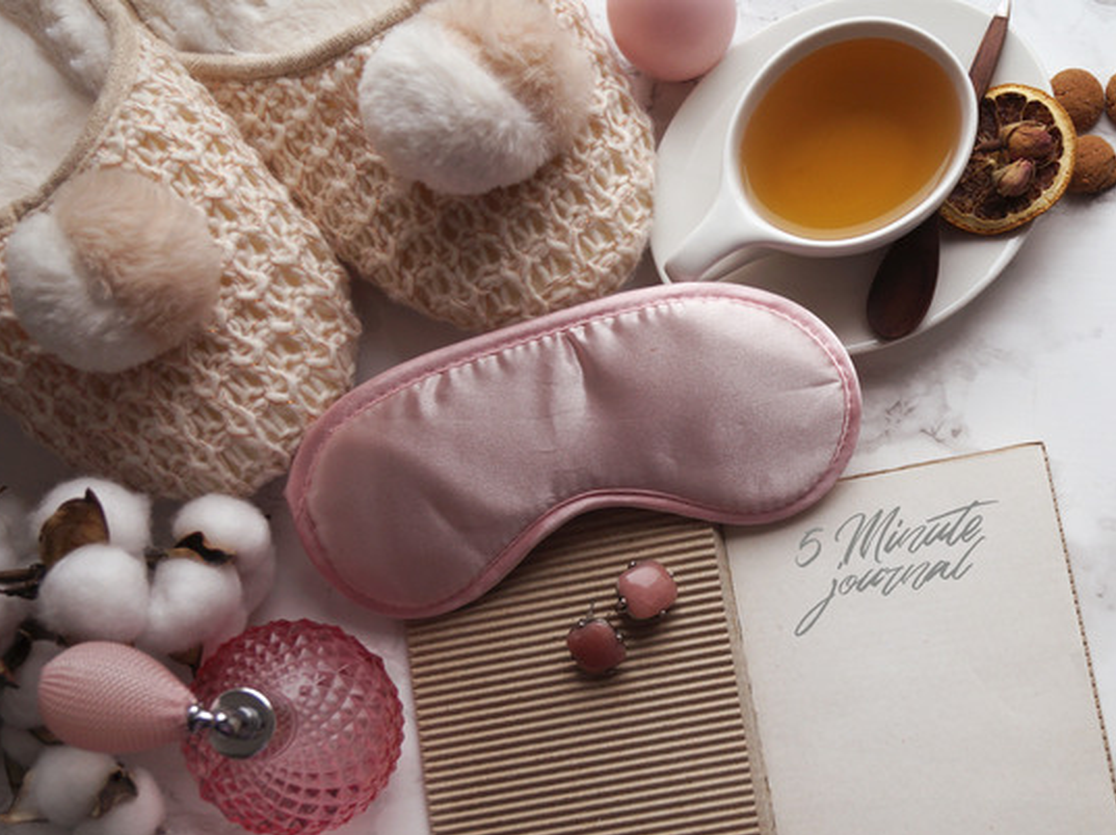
Comparing the fur pom pom seen at <113, 271> and the dried orange slice, the more distant object is the dried orange slice.
Edge to edge, the pink glass perfume bottle spans 6.2 cm.
For the fur pom pom seen at <113, 271>, the width is 6.4 cm.
The estimated depth of the pink glass perfume bottle from the camera is 48.0 cm.
The overall length of the white teacup works out to 12.4 cm.
Measured along its longest side, the pink sleep mask is about 19.6 cm.
